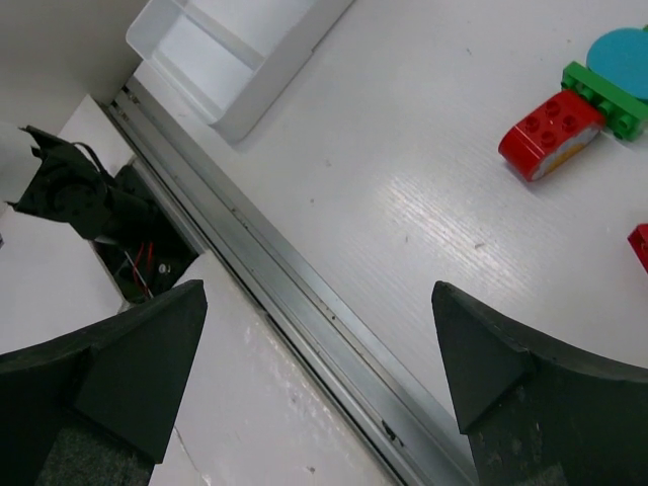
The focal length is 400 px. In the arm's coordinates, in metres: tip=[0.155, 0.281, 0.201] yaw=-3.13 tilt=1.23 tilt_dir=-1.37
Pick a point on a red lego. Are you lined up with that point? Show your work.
Red lego: pixel (563, 124)
Going straight down, the gripper lands at: (438, 330)
Error right in the image ≈ 0.103 m
Error up in the image ≈ 0.126 m
Image right, in the arm's axes = (cos(yaw), sin(yaw)) = (cos(-3.13), sin(-3.13)) = (-1.000, -0.012)
Image up, in the arm's axes = (-sin(yaw), cos(yaw)) = (0.012, -1.000)
Move = error right × image right + error up × image up = 0.103 × (-1.000, -0.012) + 0.126 × (0.012, -1.000) = (-0.101, -0.127) m
New position = tip + move = (0.155, 0.281) + (-0.101, -0.127) = (0.054, 0.154) m
Length of the move = √((-0.101)² + (-0.127)²) = 0.162 m
Lined up (within 0.02 m)? 0.162 ≥ 0.02, so no
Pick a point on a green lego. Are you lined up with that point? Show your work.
Green lego: pixel (624, 111)
Going straight down, the gripper lands at: (438, 330)
Error right in the image ≈ 0.140 m
Error up in the image ≈ 0.131 m
Image right, in the arm's axes = (cos(yaw), sin(yaw)) = (cos(-3.13), sin(-3.13)) = (-1.000, -0.012)
Image up, in the arm's axes = (-sin(yaw), cos(yaw)) = (0.012, -1.000)
Move = error right × image right + error up × image up = 0.140 × (-1.000, -0.012) + 0.131 × (0.012, -1.000) = (-0.138, -0.133) m
New position = tip + move = (0.155, 0.281) + (-0.138, -0.133) = (0.017, 0.148) m
Length of the move = √((-0.138)² + (-0.133)²) = 0.192 m
Lined up (within 0.02 m)? 0.192 ≥ 0.02, so no
